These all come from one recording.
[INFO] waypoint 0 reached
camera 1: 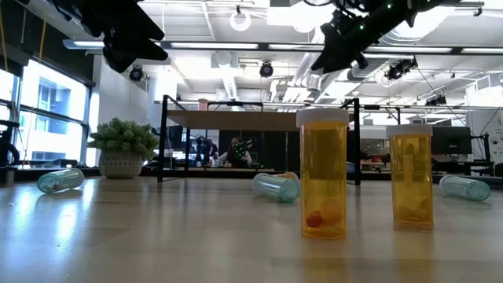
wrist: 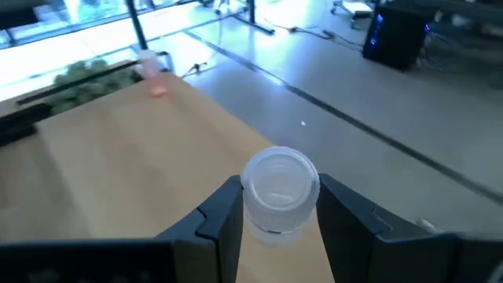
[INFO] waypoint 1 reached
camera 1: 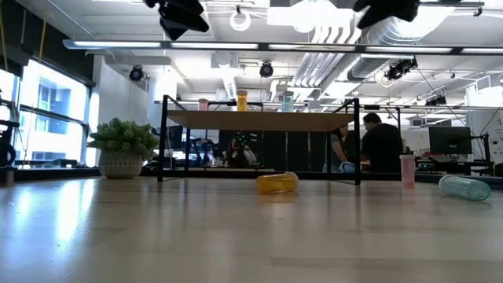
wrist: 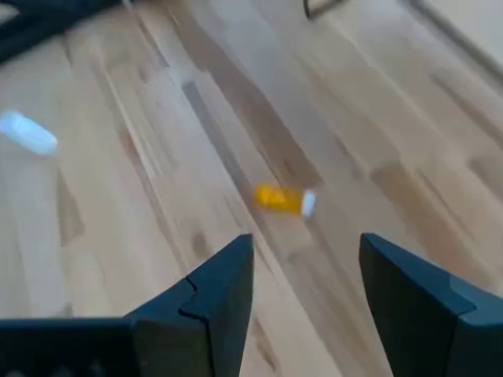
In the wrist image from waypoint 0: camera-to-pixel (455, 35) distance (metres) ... 2.44
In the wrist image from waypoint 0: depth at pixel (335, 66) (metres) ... 2.32
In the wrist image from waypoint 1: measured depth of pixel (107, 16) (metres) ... 0.56
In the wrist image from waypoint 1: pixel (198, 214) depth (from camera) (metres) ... 0.39
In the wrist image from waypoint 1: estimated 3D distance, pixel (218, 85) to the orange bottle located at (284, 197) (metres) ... 0.19
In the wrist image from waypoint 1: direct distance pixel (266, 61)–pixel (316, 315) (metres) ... 0.32
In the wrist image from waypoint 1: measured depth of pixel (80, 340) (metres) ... 0.04
